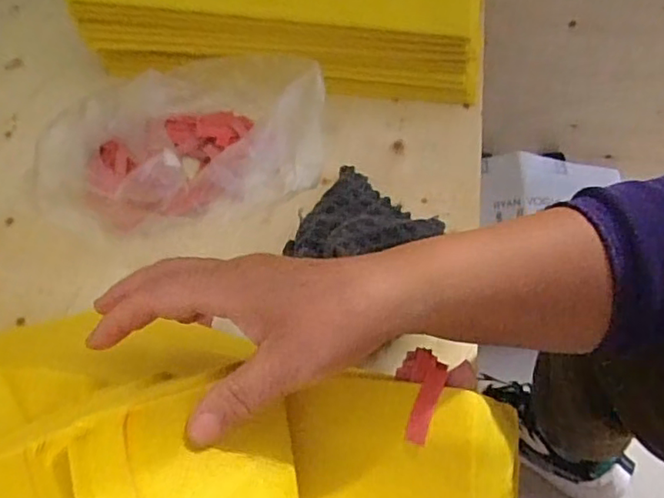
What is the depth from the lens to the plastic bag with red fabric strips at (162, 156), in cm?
47.4
